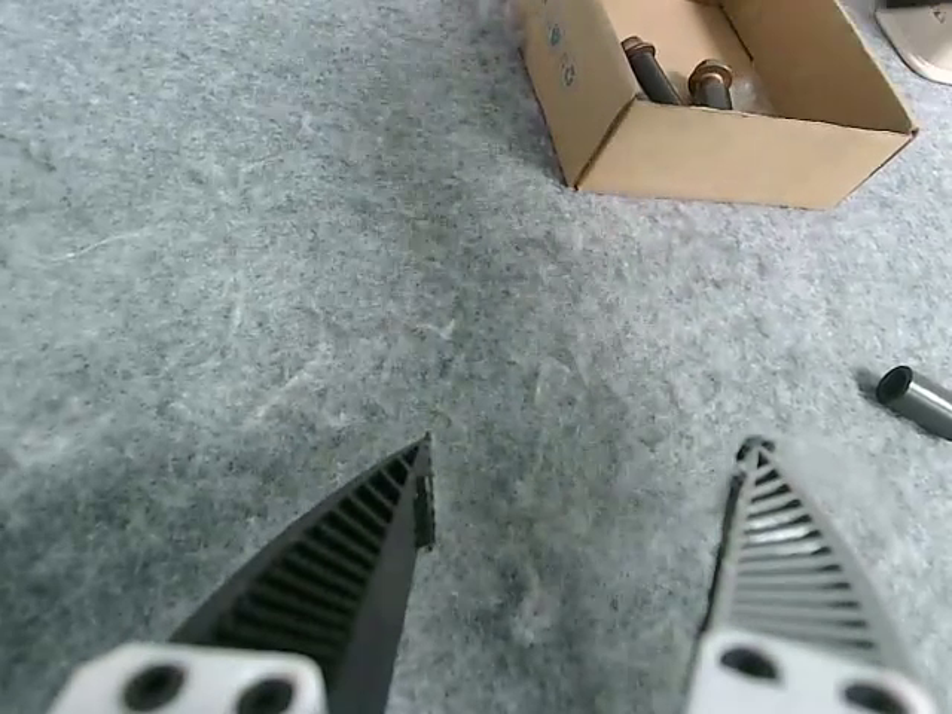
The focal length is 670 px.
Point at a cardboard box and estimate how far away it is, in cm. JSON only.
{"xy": [748, 37], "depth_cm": 37.3}
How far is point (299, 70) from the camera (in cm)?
25.6
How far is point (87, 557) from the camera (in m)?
0.157
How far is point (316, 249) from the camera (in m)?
0.220
